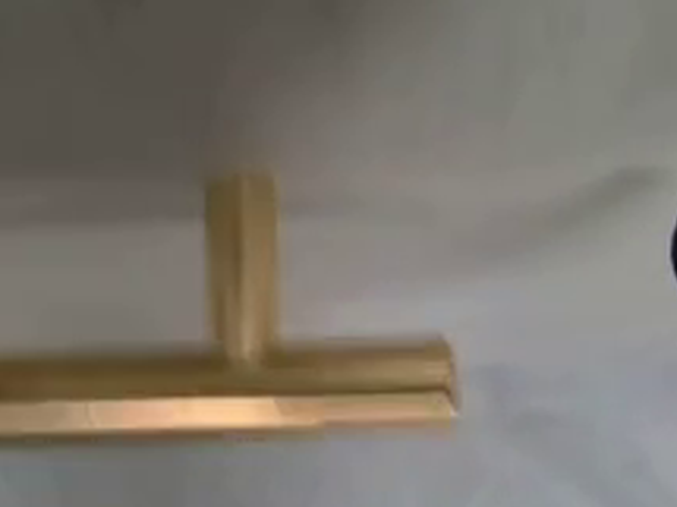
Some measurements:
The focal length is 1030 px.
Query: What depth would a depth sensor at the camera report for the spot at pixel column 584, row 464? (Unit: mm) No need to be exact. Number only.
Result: 561
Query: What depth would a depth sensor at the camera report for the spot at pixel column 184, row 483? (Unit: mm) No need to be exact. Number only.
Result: 543
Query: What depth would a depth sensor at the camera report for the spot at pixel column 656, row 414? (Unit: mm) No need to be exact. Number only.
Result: 568
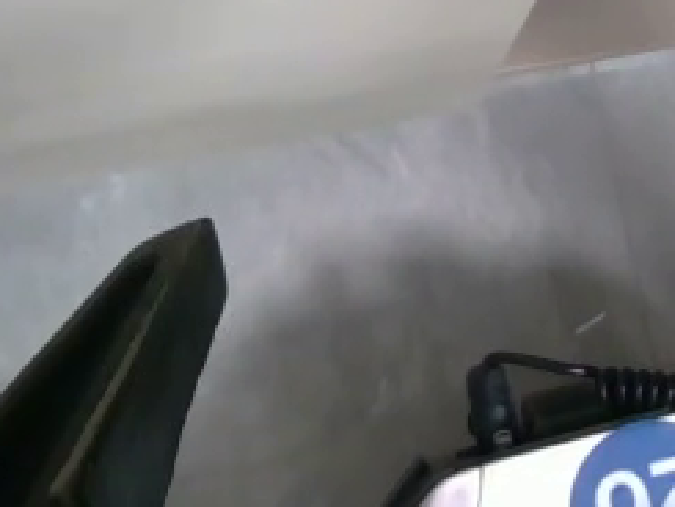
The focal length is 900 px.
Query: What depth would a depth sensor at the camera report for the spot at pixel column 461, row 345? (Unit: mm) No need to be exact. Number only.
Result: 709
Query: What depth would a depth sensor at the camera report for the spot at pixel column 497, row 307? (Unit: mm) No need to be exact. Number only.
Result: 710
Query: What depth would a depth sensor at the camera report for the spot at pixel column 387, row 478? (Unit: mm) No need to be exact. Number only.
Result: 707
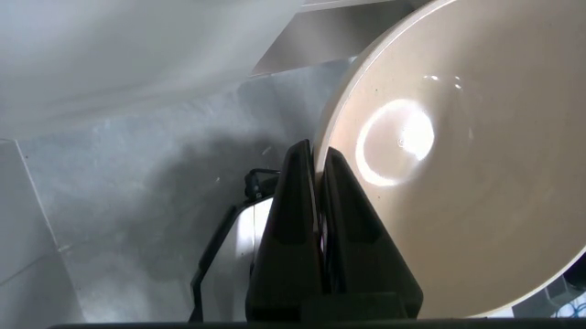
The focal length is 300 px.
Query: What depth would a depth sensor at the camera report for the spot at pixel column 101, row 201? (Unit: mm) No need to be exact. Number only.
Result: 619
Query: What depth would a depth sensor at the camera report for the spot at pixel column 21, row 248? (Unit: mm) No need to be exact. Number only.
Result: 506
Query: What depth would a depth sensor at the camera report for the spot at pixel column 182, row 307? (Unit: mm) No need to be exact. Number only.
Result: 700
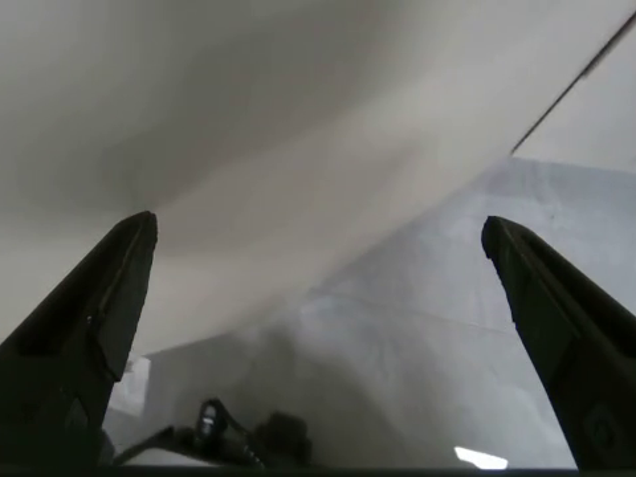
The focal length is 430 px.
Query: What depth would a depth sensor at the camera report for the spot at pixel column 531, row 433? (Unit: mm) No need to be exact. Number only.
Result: 636
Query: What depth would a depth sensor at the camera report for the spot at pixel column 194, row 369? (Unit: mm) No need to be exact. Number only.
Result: 722
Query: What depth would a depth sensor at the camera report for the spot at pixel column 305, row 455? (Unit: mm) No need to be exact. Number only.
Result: 646
